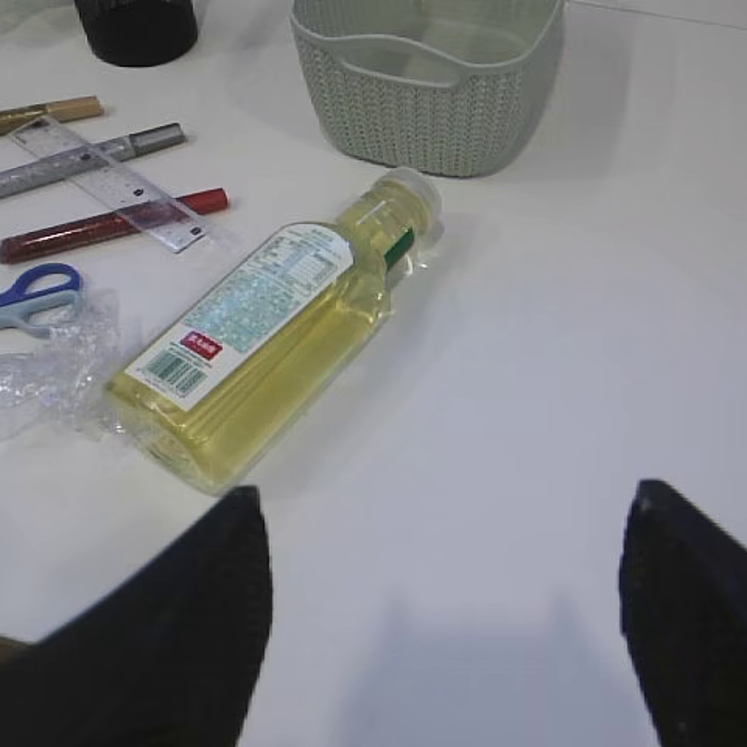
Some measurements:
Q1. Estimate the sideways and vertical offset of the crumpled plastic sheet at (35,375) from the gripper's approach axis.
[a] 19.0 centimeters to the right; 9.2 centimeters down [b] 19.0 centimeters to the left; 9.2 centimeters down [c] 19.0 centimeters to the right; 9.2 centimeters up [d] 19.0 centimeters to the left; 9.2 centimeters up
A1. b

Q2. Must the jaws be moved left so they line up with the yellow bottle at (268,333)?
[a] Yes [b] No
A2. a

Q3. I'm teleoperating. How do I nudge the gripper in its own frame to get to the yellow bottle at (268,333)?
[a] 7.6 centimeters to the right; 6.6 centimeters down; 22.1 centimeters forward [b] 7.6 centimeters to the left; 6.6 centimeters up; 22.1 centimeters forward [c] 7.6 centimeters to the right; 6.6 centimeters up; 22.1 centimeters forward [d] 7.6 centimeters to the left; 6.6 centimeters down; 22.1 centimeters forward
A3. d

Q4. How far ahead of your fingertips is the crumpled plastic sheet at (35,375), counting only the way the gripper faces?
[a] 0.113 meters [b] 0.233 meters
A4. b

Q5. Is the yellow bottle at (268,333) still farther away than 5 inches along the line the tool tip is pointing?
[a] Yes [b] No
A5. a

